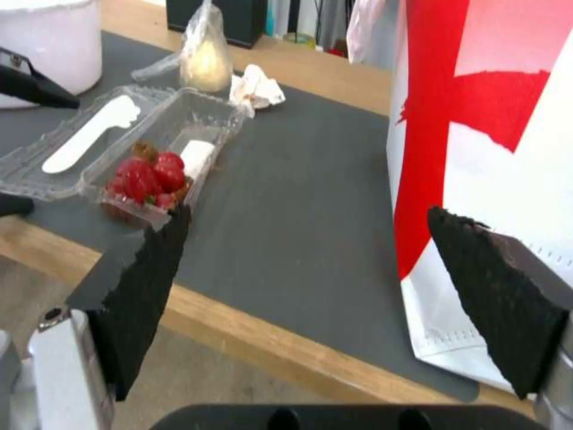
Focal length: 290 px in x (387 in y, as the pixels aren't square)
Can you tell if the point at 216,249 is more than 0.2 m away from the camera? Answer yes or no. Yes.
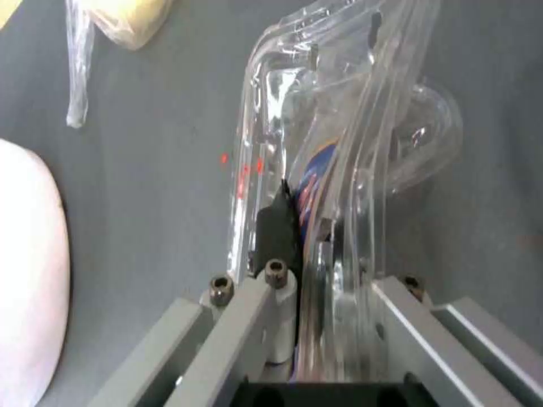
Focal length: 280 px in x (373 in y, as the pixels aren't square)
Can you tell if the clamshell box at 339,113 is more than 0.05 m away from the camera? Answer yes or no. Yes.
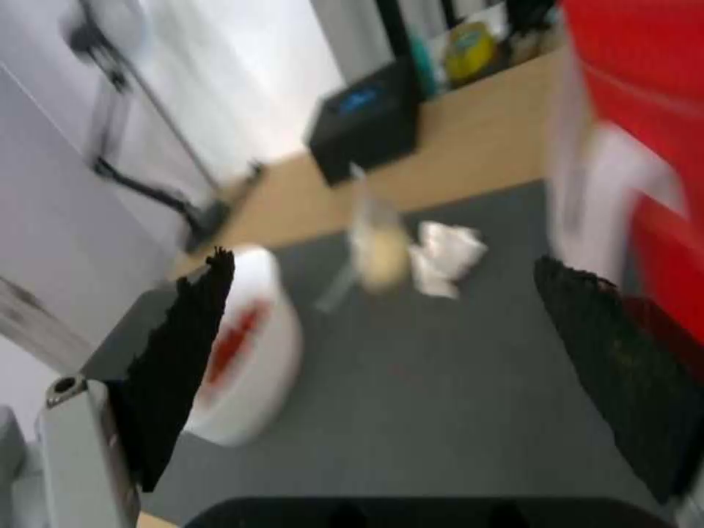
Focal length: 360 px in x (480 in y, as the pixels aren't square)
Can you tell if the crumpled tissue at 447,252 is more than 1 m away from the camera? Answer yes or no. No.
